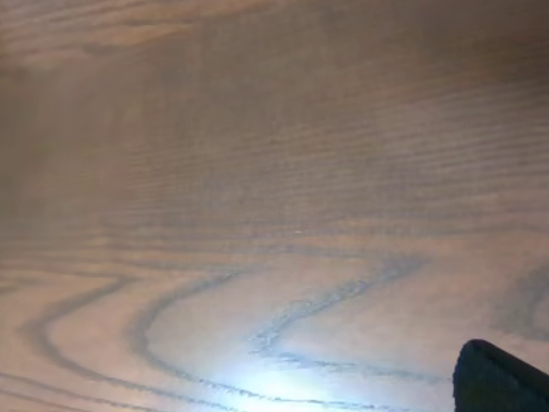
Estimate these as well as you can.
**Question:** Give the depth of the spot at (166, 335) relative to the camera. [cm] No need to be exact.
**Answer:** 33

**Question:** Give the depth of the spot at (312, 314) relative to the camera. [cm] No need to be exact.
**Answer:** 30

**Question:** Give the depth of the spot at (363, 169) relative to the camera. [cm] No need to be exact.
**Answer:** 30

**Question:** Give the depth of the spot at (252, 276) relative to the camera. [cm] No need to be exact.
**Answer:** 31

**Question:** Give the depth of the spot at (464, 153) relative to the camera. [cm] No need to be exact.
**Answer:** 28

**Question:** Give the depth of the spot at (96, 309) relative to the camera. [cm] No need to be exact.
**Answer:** 35

